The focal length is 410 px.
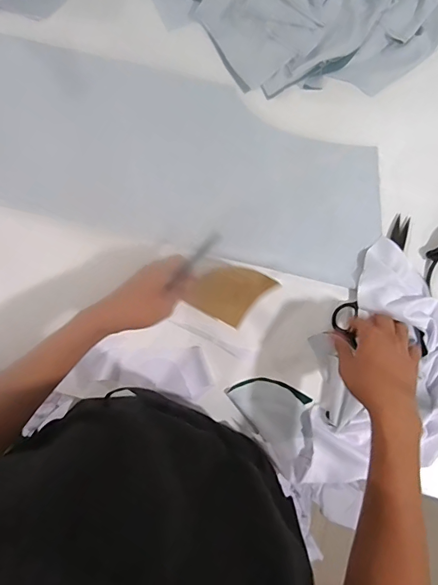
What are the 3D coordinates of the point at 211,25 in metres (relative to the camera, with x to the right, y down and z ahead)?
(-0.013, -0.458, 0.667)

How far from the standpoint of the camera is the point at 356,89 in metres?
0.661

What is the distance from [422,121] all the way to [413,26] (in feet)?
0.535

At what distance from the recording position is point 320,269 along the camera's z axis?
625 millimetres

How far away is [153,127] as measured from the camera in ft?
2.176

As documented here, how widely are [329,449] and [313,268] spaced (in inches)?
10.01

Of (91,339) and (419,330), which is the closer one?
(91,339)

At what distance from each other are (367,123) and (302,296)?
0.316 metres

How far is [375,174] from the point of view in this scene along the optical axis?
645 mm

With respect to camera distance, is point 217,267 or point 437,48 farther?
point 437,48

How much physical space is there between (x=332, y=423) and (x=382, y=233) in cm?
29.2

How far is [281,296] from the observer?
608mm

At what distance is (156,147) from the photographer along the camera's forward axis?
663 mm

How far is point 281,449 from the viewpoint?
1.863ft

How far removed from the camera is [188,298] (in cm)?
53.3

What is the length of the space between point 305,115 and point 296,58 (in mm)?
93

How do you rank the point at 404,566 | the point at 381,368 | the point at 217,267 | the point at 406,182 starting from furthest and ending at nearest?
the point at 406,182
the point at 217,267
the point at 381,368
the point at 404,566

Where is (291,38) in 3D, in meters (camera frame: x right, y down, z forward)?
(0.117, -0.413, 0.631)

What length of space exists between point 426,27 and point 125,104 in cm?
52.6

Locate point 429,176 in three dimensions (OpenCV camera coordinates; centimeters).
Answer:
(34.5, -19.0, 65.0)

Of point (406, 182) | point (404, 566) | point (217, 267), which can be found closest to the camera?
point (404, 566)

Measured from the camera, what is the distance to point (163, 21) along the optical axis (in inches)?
26.74
